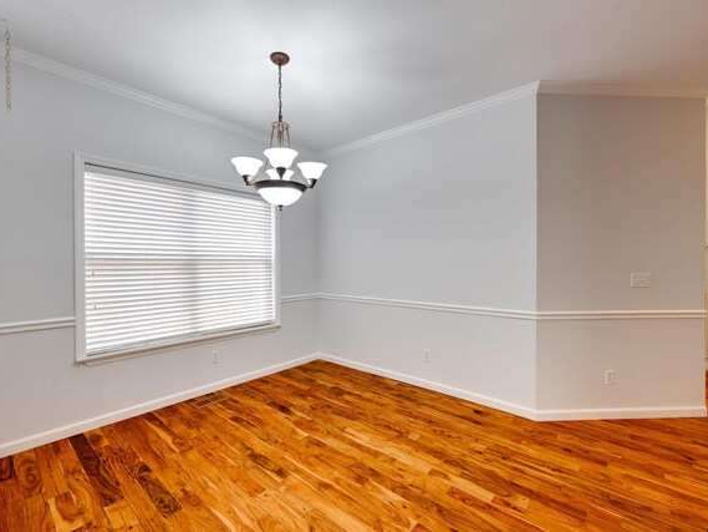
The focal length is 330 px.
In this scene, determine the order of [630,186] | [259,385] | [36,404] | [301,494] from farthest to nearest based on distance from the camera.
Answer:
[259,385]
[630,186]
[36,404]
[301,494]

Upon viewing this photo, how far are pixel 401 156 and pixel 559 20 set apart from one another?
180 cm

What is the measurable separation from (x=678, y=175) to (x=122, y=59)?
4.46m

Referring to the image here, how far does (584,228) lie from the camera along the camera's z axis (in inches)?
112

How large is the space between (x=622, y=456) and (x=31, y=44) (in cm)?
492

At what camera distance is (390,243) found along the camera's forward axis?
3.78 meters

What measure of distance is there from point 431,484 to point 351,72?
2929mm

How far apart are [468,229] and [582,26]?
1.62 metres

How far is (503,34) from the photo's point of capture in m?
2.17

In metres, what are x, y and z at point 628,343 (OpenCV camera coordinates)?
(2.32, 0.65, 2.87)

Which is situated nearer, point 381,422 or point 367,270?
point 381,422

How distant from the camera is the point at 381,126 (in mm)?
3617

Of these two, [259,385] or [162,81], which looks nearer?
[162,81]

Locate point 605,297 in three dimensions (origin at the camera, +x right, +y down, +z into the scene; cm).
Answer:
(211, 26, 286)

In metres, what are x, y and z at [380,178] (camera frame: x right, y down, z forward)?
(0.30, -1.02, 3.86)

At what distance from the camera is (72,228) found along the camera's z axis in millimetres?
2452

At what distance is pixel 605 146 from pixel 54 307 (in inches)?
180

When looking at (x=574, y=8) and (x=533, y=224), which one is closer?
(x=574, y=8)

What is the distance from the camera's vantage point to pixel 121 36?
2.09 m

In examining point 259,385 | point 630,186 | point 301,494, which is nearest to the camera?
point 301,494

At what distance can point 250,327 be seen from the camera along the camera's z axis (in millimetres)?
3711

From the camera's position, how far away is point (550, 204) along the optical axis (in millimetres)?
2833

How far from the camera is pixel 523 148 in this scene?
9.46 feet
